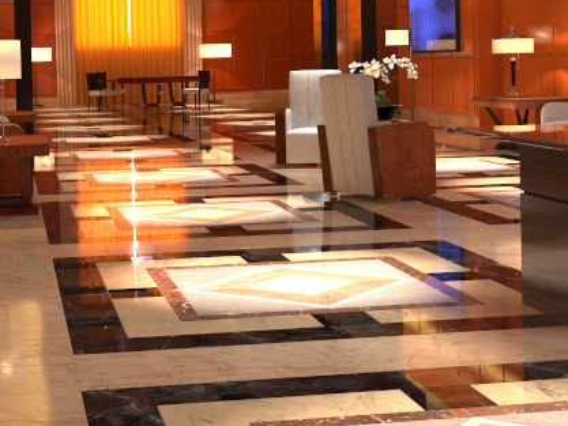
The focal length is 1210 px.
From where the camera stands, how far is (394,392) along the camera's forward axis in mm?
4042

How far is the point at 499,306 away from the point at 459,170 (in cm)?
626

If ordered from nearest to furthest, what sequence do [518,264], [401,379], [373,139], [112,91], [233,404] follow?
[233,404] < [401,379] < [518,264] < [373,139] < [112,91]

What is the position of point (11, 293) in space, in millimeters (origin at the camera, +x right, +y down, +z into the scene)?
(-1302, 384, 5768)

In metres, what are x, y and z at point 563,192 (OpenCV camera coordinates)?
(1.12, -0.09, 4.97)

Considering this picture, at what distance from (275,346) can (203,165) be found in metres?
8.00

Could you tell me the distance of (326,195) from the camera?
967 cm

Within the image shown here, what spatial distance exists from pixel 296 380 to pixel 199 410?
46cm

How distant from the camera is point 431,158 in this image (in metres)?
9.21

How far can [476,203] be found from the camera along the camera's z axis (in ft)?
29.6

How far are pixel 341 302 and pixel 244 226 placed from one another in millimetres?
2543

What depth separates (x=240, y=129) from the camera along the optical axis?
61.5 ft

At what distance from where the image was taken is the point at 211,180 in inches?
433

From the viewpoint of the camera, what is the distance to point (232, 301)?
218 inches

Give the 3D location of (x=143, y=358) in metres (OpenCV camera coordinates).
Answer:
(-0.52, 0.53, 4.50)

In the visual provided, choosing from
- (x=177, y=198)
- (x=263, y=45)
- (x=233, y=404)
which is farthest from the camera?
(x=263, y=45)

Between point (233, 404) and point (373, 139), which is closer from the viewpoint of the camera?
point (233, 404)

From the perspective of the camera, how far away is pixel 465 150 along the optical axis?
13955mm

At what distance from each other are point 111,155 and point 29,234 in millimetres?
6403

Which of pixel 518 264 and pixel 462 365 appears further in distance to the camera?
pixel 518 264

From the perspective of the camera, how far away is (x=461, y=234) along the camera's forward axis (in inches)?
294

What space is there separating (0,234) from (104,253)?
114 cm

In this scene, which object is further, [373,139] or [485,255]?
[373,139]
